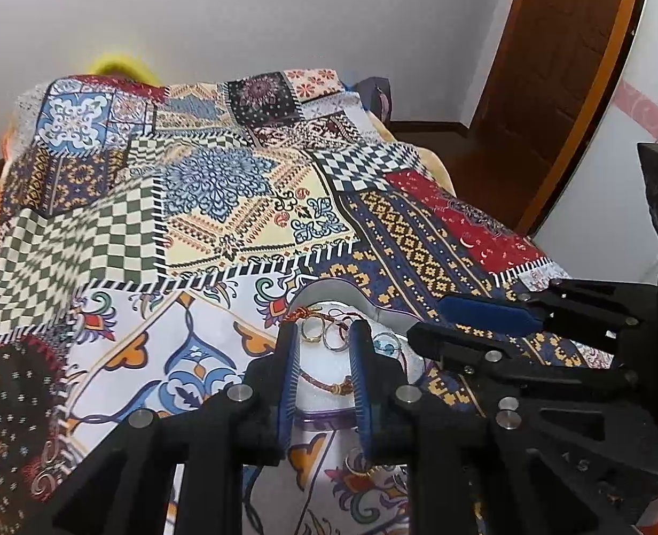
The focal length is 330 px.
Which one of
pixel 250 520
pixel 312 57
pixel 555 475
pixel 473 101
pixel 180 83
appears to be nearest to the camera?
pixel 555 475

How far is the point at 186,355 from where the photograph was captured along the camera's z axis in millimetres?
199

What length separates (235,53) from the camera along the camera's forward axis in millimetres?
1108

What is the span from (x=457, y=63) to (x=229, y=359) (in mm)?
2085

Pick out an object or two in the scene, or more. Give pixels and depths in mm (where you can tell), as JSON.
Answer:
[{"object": "wooden door", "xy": [566, 43], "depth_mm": 1082}, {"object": "small ring", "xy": [361, 465]}]

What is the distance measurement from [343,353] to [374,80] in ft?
4.634

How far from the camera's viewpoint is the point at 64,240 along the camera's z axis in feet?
0.849

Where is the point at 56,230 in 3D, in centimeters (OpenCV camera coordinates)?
(-32.6, -3.8, 29.1)

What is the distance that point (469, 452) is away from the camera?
0.064 metres

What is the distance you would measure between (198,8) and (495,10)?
1.706 metres

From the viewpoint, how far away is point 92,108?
392mm

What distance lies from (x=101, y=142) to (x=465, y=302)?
0.534 m

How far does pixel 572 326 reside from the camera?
12.7 centimetres

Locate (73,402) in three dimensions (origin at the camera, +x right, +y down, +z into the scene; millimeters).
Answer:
(-147, 81, 135)

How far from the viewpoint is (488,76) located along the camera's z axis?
5.404ft

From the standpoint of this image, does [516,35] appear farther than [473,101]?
No

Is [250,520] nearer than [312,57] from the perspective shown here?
Yes

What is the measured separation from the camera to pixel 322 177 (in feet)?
1.119
